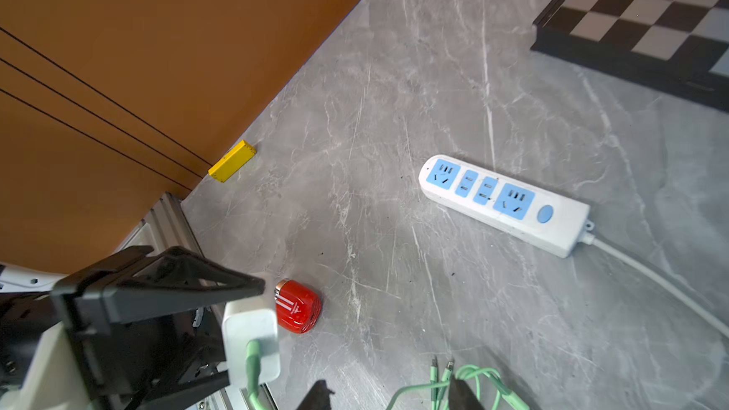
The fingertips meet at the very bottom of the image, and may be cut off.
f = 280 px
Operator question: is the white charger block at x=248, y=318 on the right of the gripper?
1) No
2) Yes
1
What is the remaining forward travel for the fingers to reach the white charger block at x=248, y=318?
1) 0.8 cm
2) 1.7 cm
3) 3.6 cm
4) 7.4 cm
4
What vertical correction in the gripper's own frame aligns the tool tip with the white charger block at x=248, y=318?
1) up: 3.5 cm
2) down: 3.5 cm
2
